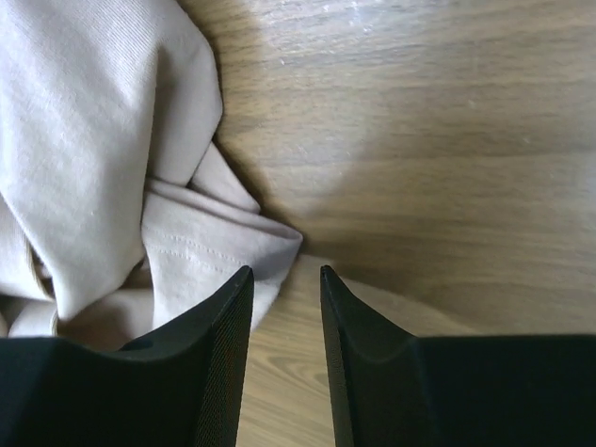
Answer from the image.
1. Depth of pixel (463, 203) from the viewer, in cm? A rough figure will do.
~11 cm
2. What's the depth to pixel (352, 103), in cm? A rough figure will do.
~12 cm
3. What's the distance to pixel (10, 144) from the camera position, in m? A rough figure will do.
~0.11 m
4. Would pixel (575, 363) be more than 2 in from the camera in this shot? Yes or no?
no
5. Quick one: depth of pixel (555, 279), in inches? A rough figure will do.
~4 in
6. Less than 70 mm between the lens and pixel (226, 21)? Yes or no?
no
